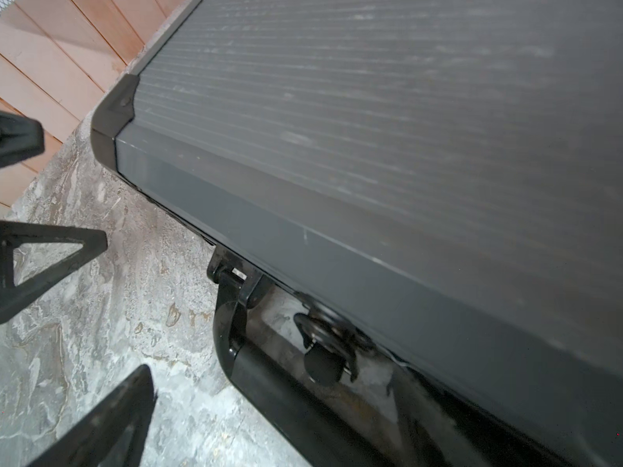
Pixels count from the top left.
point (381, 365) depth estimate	0.147 metres
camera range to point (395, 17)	0.095 metres
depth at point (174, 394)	0.168 metres
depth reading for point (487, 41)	0.081 metres
